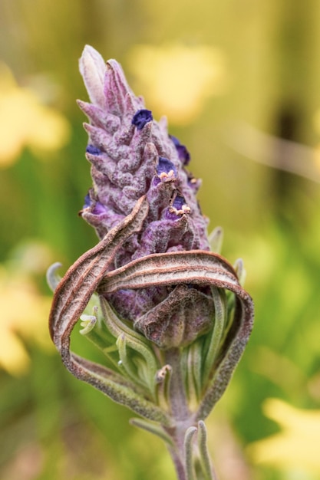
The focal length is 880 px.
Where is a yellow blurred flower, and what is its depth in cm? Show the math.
Location: (178, 77)
Edge pixels: (131, 70), (224, 83)
Span in the image = √((224 − 131)² + (83 − 70)²) = 94 px
True span ≈ 2.4 cm
Distance from the camera = focal length × true span / span in the image = 880 × 2.4 / 94 = 22.5 cm
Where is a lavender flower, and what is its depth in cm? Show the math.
Location: (166, 191)
Edge pixels: (92, 48), (184, 345)
Span in the image = √((184 − 92)² + (345 − 48)²) = 311 px
True span ≈ 3.0 cm
Distance from the camera = focal length × true span / span in the image = 880 × 3.0 / 311 = 8.5 cm
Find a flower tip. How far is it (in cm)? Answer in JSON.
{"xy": [93, 74], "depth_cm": 8.6}
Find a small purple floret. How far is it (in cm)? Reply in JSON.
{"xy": [181, 150], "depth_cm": 9.3}
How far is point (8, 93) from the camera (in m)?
0.204
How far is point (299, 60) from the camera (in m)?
0.304
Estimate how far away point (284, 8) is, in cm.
29.3
